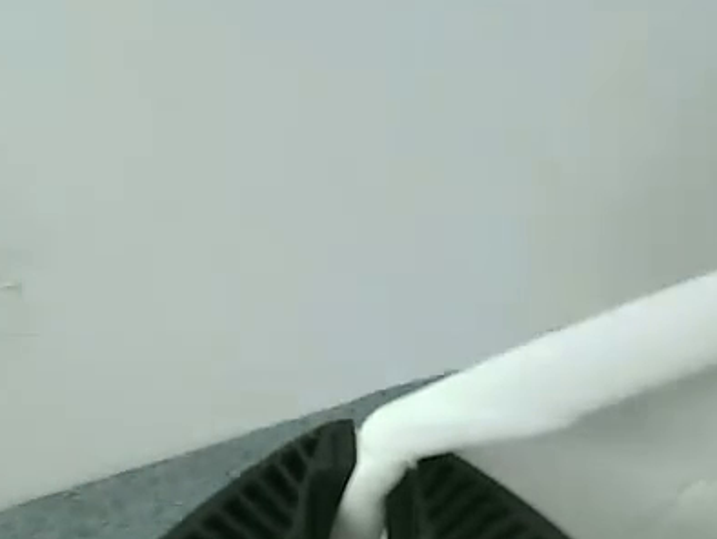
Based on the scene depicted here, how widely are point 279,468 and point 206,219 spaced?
1.396ft

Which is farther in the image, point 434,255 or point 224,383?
point 224,383

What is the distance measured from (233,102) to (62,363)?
247 mm

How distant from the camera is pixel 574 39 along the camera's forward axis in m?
0.458

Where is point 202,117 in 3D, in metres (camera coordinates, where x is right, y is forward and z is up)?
(-0.089, 0.485, 0.087)

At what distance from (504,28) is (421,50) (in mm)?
47

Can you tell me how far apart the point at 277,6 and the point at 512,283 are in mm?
241

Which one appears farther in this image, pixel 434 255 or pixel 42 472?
pixel 42 472

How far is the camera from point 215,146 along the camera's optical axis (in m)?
0.496

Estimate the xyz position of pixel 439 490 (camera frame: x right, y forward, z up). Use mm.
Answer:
(11, 115, -31)

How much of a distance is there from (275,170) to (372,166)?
0.193 feet

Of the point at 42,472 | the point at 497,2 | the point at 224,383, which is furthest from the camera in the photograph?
the point at 42,472

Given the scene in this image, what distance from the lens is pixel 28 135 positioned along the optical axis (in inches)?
19.31

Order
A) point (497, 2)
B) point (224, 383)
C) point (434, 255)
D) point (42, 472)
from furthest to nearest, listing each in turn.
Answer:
point (42, 472) > point (224, 383) > point (434, 255) > point (497, 2)

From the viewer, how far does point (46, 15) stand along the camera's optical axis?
0.448m

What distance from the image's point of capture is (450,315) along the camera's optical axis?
58.1 centimetres

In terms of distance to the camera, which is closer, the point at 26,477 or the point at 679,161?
the point at 679,161

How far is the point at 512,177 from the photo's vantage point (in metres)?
0.512

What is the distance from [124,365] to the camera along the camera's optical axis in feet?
1.982

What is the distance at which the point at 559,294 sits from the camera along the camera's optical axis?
0.570 m

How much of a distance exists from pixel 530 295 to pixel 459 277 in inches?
2.14

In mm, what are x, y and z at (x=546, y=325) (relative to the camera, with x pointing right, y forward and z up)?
(137, 587, -40)

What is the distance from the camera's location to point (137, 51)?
1.511 ft
